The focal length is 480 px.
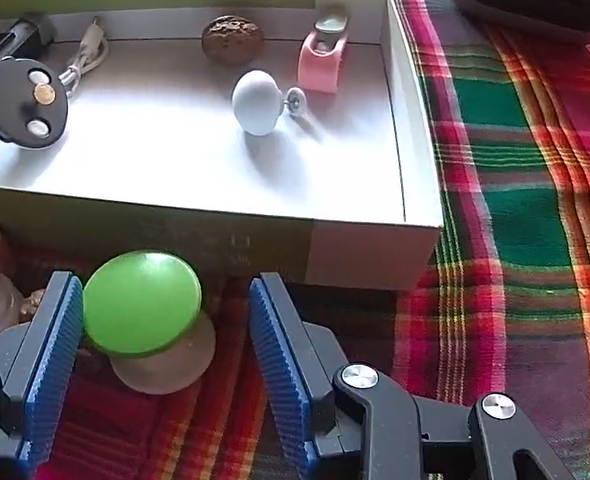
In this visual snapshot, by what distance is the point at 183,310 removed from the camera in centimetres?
11.9

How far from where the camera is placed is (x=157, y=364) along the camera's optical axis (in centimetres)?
12.2

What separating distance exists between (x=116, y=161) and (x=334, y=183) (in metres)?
0.09

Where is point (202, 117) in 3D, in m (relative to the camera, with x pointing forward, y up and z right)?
(0.204, 0.054, -0.040)

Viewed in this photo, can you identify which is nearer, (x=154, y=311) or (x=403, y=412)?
(x=403, y=412)

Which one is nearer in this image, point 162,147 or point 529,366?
point 529,366

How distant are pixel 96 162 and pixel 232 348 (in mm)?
100

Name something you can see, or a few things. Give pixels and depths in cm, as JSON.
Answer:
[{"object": "shallow green box", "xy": [132, 223], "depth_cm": 13.7}, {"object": "green-topped knob", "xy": [141, 301], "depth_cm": 11.9}]

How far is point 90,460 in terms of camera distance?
0.400 ft

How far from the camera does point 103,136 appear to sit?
0.20 m

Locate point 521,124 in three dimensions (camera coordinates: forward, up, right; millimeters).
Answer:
(213, 50, 114)

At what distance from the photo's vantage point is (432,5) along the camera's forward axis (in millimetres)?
272

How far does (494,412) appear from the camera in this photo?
8.1 cm

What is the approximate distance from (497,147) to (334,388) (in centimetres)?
15.6

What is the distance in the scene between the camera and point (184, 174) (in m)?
0.18

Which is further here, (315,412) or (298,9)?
(298,9)

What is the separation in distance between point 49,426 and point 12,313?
0.07 m

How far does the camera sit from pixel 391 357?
0.15m
